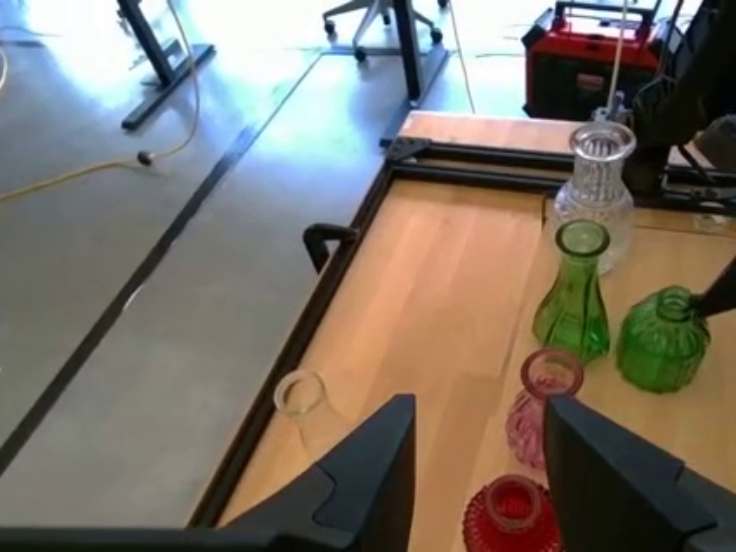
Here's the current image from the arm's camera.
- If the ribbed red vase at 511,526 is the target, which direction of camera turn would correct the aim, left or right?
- Right.
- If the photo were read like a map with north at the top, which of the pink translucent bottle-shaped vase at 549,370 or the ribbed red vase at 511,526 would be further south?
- The ribbed red vase.
